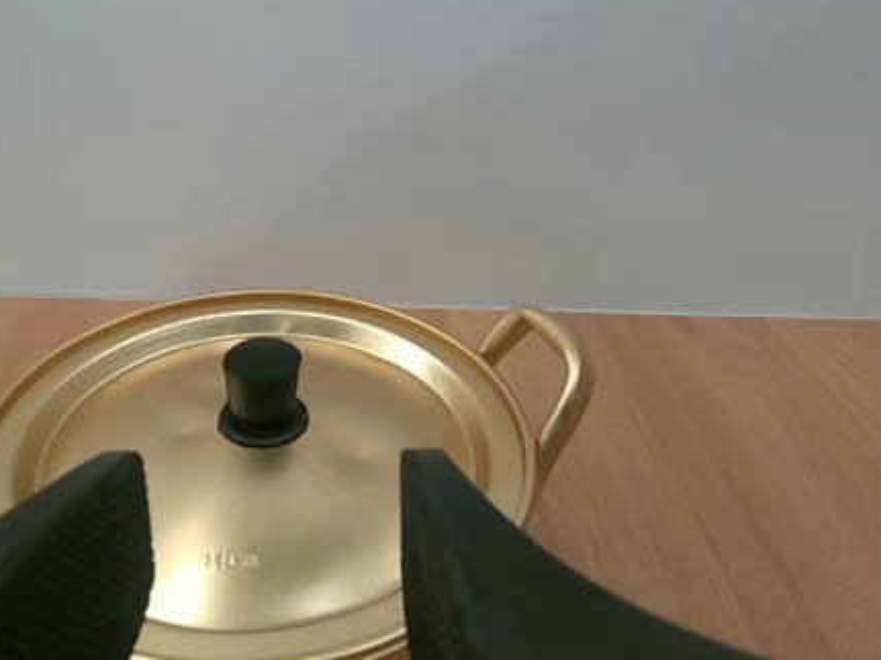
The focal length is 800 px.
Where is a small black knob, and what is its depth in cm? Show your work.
Position in the image: (262, 391)
Edges: (261, 446), (270, 338)
Span in the image = √((270 − 261)² + (446 − 338)²) = 108 px
True span ≈ 3.2 cm
Distance from the camera = focal length × true span ÷ span in the image = 800 × 3.2 ÷ 108 = 23.7 cm
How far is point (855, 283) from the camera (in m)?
0.450
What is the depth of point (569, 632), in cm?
6.3
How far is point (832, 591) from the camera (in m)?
0.285
